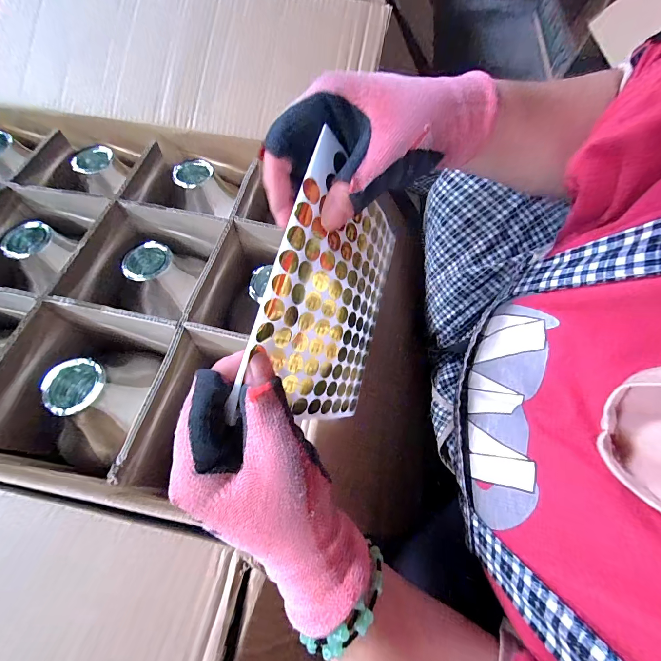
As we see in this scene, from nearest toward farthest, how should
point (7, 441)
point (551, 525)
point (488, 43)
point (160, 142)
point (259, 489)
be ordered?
point (259, 489)
point (551, 525)
point (7, 441)
point (160, 142)
point (488, 43)

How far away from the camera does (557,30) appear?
1082 millimetres

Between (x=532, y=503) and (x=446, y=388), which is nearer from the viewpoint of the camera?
(x=532, y=503)

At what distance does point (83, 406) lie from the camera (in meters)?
0.287

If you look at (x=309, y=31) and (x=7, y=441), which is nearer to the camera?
(x=7, y=441)

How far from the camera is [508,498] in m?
0.198

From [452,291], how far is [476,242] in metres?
0.062

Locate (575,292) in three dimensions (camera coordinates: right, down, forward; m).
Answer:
(0.150, -0.023, 0.196)

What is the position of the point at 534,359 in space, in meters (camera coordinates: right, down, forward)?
(0.133, 0.019, 0.209)

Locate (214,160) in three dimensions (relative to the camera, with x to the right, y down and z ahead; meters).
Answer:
(-0.172, -0.252, 0.475)

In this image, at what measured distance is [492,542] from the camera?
0.665 feet

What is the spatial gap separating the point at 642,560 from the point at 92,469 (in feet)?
1.390

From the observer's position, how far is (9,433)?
298 mm

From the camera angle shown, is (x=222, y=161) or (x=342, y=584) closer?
(x=342, y=584)

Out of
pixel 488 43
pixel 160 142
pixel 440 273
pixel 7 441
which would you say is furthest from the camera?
pixel 488 43

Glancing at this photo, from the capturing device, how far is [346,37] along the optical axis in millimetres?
498

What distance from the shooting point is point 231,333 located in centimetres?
30.5

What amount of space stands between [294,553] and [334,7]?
2.106ft

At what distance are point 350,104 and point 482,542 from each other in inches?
10.94

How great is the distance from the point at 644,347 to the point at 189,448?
0.757ft

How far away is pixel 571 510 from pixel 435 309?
11.03 inches

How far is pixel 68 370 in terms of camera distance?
28.9cm

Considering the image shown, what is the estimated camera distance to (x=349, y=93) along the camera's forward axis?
0.540 feet
